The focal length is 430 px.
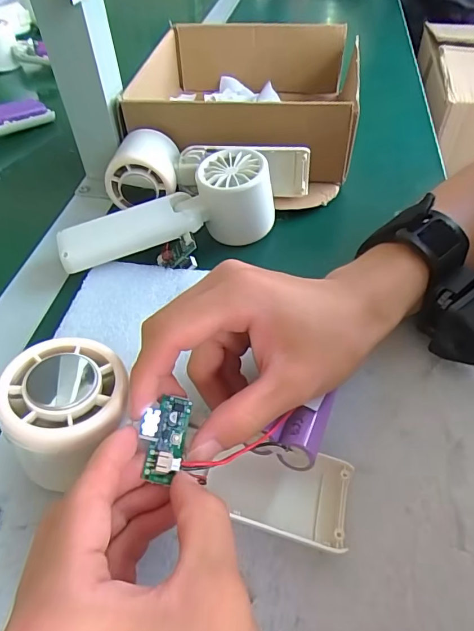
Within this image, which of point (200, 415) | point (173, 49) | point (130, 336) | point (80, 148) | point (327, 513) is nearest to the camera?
point (327, 513)

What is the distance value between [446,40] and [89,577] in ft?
3.314

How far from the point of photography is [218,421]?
0.600 feet

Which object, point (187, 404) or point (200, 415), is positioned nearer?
point (187, 404)

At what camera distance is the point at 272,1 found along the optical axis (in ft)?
2.905

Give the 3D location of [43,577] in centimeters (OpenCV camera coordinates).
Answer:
(-5.4, 7.2, 11.9)

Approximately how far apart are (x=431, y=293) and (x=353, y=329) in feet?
0.248

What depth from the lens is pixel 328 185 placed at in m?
0.391

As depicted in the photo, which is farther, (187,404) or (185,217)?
(185,217)

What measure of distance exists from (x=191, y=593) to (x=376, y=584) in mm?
101

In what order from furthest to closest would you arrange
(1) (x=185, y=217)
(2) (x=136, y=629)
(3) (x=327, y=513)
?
1. (1) (x=185, y=217)
2. (3) (x=327, y=513)
3. (2) (x=136, y=629)

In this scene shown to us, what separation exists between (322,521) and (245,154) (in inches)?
9.93

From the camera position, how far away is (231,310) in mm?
179

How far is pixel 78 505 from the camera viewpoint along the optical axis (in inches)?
5.50

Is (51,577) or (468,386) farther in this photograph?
(468,386)

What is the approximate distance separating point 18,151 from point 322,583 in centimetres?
52.7

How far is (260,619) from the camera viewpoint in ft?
0.593

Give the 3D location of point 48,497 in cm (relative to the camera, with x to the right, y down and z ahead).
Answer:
(-9.2, 8.9, 21.0)

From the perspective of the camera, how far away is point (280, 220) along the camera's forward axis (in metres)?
0.368

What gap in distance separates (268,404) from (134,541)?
7.7 cm

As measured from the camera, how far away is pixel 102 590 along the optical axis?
0.118 metres

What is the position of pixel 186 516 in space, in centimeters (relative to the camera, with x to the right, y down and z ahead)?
(-1.8, 7.0, 15.1)

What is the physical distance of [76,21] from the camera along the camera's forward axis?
31.1 cm
